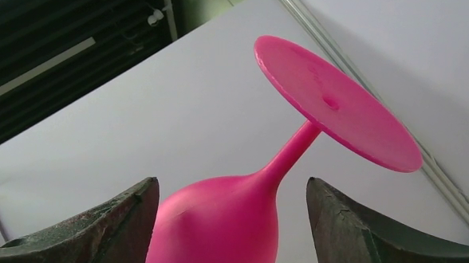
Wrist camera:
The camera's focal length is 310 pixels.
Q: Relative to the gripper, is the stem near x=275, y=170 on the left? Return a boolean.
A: False
